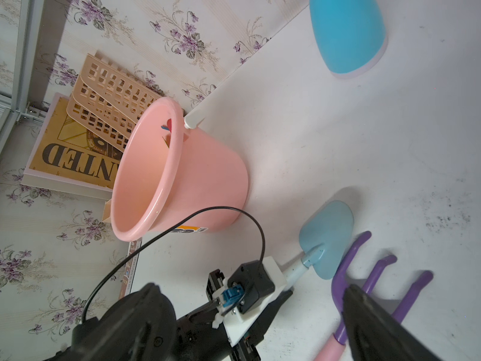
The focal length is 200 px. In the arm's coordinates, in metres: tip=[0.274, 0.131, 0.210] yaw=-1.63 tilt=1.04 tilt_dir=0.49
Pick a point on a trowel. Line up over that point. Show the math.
Trowel: pixel (326, 237)
Where the gripper would land: (363, 276)
Gap right in the picture ≈ -0.036 m
Gap up in the picture ≈ 0.043 m
Picture right, in the arm's axes = (cos(yaw), sin(yaw)) = (cos(-1.63), sin(-1.63)) = (-0.059, -0.998)
Picture up, in the arm's axes = (-sin(yaw), cos(yaw)) = (0.998, -0.059)
Move = gap right * picture right + gap up * picture up = -0.036 * (-0.059, -0.998) + 0.043 * (0.998, -0.059) = (0.045, 0.033) m
Goal = tip + move = (0.274, 0.131) + (0.045, 0.033) = (0.319, 0.164) m
Distance to move = sqrt(0.045^2 + 0.033^2) = 0.056 m
Lined up already (within 0.02 m)? 0.056 >= 0.02, so no
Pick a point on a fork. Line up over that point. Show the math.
Fork: pixel (377, 274)
Where the gripper would land: (363, 276)
Gap right in the picture ≈ 0.019 m
Gap up in the picture ≈ 0.003 m
Picture right, in the arm's axes = (cos(yaw), sin(yaw)) = (cos(-1.63), sin(-1.63)) = (-0.059, -0.998)
Picture up, in the arm's axes = (-sin(yaw), cos(yaw)) = (0.998, -0.059)
Move = gap right * picture right + gap up * picture up = 0.019 * (-0.059, -0.998) + 0.003 * (0.998, -0.059) = (0.002, -0.019) m
Goal = tip + move = (0.274, 0.131) + (0.002, -0.019) = (0.276, 0.112) m
Distance to move = sqrt(0.002^2 + (-0.019)^2) = 0.019 m
Lined up already (within 0.02 m)? 0.019 < 0.02, so yes
